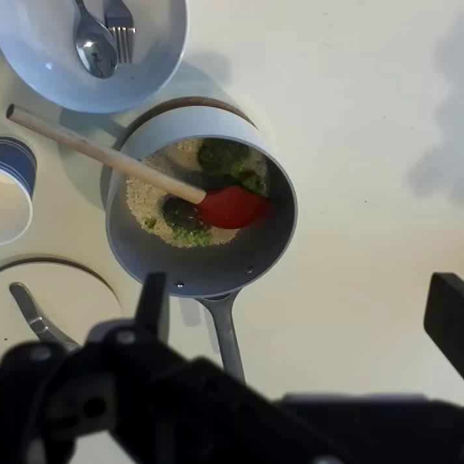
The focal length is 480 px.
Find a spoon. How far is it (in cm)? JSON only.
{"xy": [94, 40], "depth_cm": 47.6}
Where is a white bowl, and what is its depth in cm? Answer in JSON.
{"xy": [33, 23], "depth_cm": 46.3}
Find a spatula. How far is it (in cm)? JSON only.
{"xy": [230, 206], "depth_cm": 54.0}
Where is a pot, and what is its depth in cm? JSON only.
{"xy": [210, 271], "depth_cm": 59.1}
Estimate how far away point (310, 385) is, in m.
0.86
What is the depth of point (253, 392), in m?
0.09
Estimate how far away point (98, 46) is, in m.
0.48
